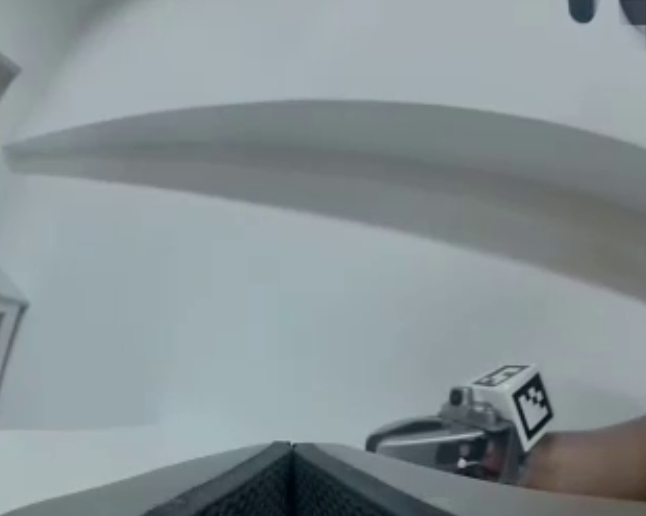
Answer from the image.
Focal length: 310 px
What's the camera depth reading for the spot at <339, 51> (centimeters)? About 61.5 cm
Which has the larger distance to the camera, the spot at <124, 387> or the spot at <72, 49>? The spot at <72, 49>
Calculate the distance from the spot at <339, 51> to the spot at <536, 134>. In centimeters, please. About 41.3 cm
Less than 90 cm from the camera: is that where the spot at <536, 134> is? (yes/no) Yes
Quick one: depth of the spot at <373, 51> (centimeters)? About 58.4 cm
the depth at the spot at <201, 412> (centimeters)? About 59.5 cm
The spot at <494, 132> — depth (centimeters)? About 50.5 cm
Using depth, how far is the spot at <124, 387> from the spot at <494, 132> (centimeters)? About 100.0 cm
